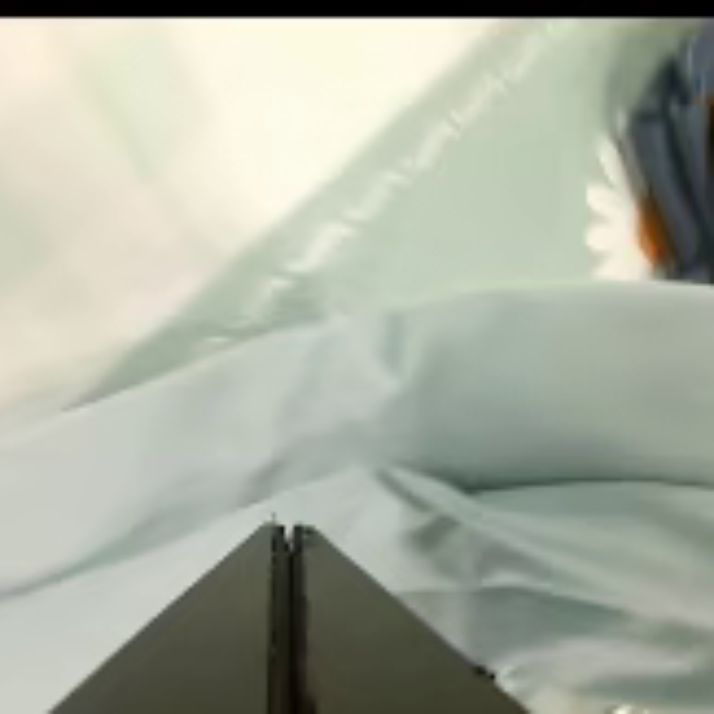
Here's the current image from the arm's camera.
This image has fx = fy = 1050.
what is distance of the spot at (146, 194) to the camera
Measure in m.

0.325 metres

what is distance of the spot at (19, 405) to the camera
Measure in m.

0.314 metres

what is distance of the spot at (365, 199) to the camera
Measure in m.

0.388 metres

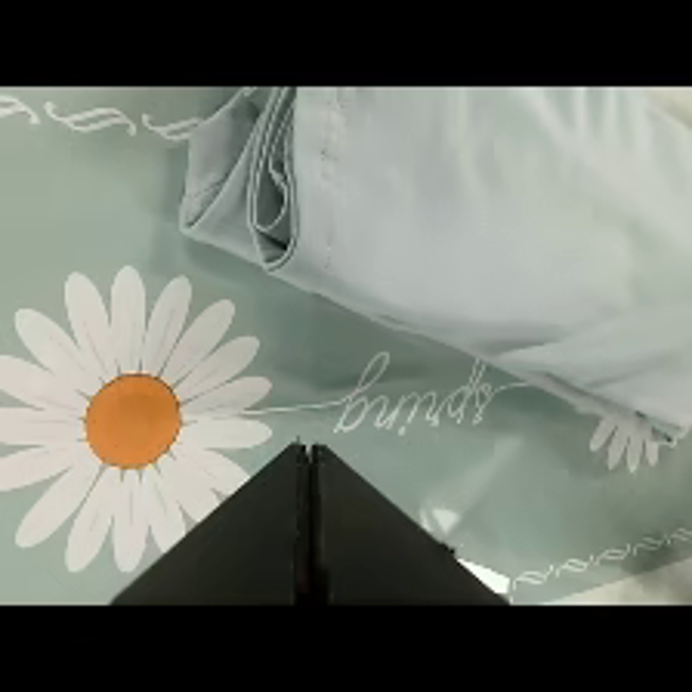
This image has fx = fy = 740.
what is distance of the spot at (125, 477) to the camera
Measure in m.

0.291 metres

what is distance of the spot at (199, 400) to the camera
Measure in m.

0.304 metres

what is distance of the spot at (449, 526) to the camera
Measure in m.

0.385 metres

